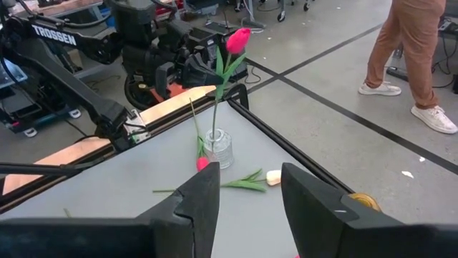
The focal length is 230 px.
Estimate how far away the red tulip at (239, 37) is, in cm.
42.8
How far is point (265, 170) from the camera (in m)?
0.578
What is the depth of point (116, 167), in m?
0.654
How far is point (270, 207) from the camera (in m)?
0.508
